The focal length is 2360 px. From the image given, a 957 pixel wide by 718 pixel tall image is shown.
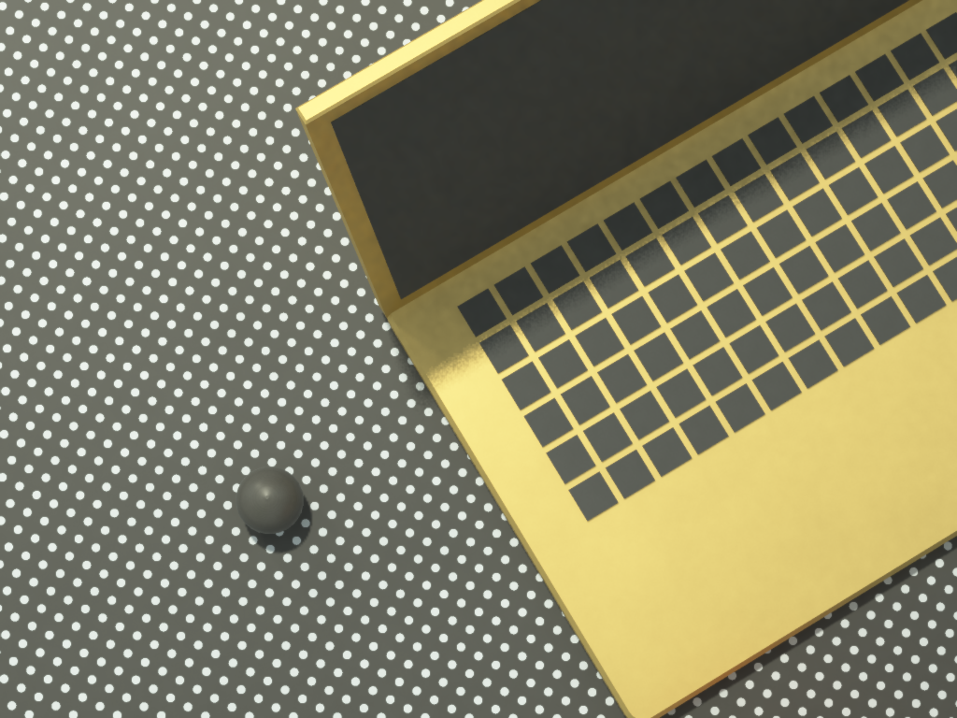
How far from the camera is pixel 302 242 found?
1064mm

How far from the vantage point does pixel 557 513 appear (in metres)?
1.036

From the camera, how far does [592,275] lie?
105.1 cm

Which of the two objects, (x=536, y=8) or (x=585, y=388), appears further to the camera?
(x=585, y=388)

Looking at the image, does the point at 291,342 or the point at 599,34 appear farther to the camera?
the point at 291,342

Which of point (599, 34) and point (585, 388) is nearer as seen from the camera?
point (599, 34)

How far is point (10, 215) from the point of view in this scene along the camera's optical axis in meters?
1.065

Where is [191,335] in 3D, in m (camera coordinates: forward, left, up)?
(1.058, 0.129, 0.011)

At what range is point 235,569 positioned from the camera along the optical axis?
1043 mm

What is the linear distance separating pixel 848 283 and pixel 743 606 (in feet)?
0.495

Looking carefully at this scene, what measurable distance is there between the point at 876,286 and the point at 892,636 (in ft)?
0.508

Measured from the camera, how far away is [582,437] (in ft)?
3.415

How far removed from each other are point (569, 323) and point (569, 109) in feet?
0.378

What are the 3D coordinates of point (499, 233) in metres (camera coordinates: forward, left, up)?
(1.036, -0.009, 0.055)

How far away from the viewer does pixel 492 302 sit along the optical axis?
3.438 ft

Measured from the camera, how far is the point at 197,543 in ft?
3.427
